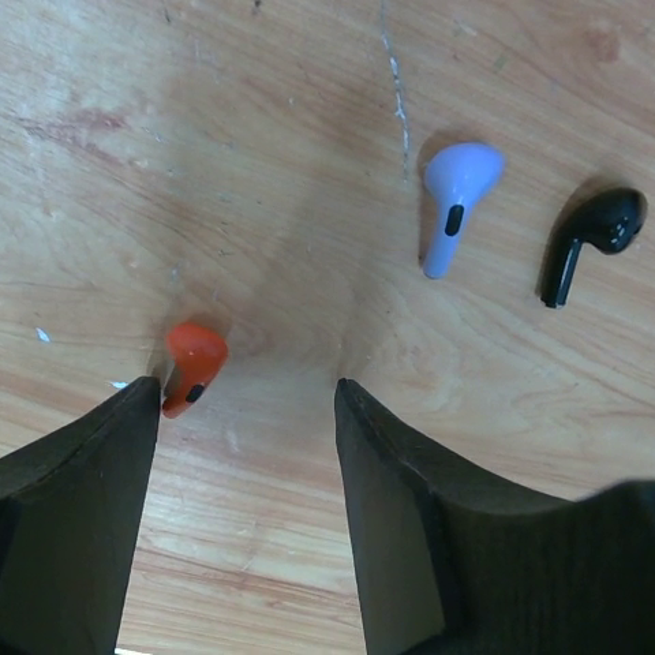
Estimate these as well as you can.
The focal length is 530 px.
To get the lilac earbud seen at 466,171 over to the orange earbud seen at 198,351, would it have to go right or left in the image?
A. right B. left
B
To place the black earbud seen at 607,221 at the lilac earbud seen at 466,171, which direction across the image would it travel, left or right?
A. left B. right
A
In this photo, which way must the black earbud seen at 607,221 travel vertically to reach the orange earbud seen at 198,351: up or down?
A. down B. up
A
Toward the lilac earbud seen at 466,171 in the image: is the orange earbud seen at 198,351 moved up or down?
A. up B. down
A
